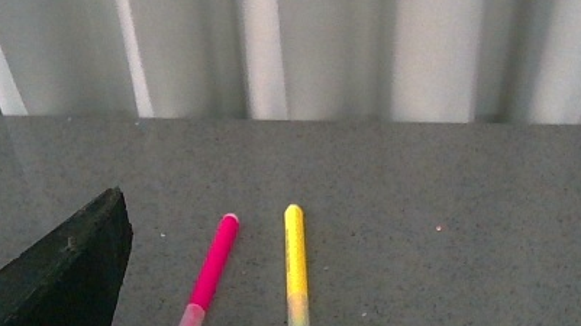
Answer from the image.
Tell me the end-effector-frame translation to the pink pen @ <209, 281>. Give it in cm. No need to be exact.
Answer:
Left: 9 centimeters, down: 29 centimeters and forward: 23 centimeters
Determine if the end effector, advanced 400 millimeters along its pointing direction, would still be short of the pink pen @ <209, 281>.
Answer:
No
